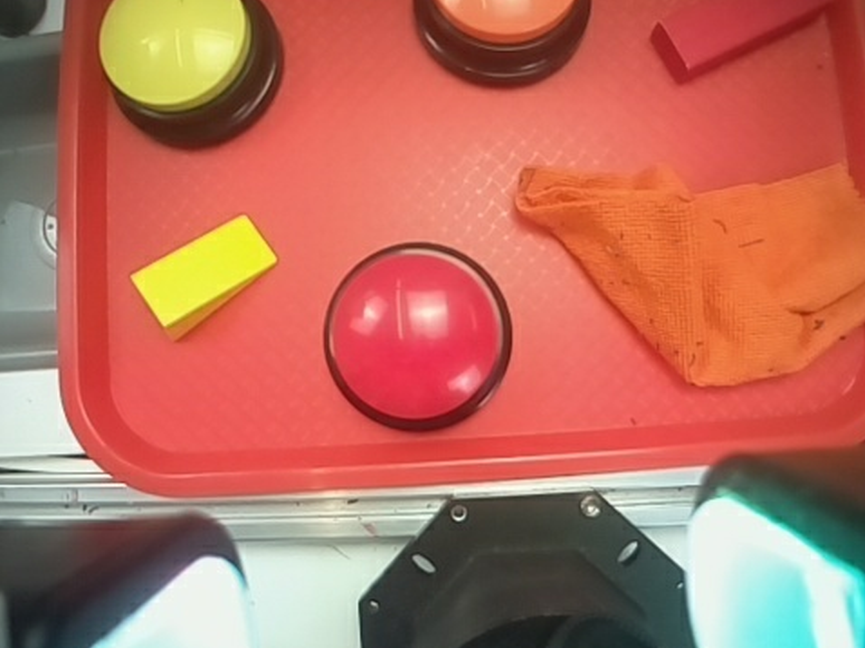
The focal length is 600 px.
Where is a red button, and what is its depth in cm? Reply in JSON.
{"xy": [418, 333], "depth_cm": 26.3}
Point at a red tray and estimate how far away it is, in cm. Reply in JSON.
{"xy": [473, 438], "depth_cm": 29.4}
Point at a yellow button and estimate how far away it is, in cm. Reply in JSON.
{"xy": [174, 37], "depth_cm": 26.6}
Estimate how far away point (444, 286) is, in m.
0.27
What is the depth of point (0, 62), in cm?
30.6
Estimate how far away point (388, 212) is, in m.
0.30
